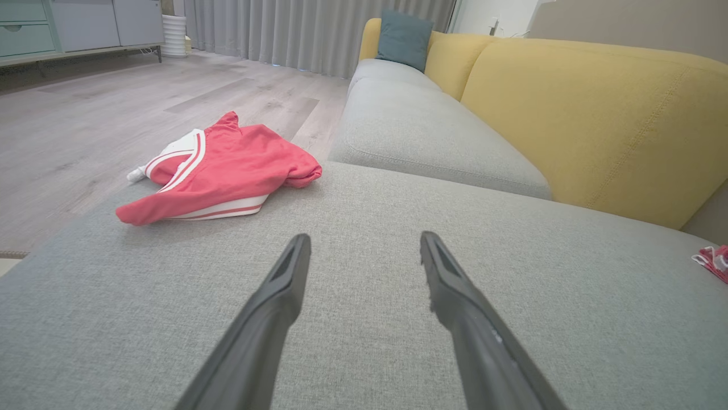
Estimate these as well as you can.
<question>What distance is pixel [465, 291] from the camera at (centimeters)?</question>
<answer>7.5 centimeters</answer>
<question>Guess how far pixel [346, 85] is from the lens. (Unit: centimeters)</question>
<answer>304.8 centimeters</answer>
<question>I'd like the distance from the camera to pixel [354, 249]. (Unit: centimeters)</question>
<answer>27.4 centimeters</answer>
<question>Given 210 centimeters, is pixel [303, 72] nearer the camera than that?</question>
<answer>no</answer>
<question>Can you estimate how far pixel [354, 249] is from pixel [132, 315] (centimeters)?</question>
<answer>17.9 centimeters</answer>
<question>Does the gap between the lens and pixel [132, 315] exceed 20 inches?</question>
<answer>no</answer>
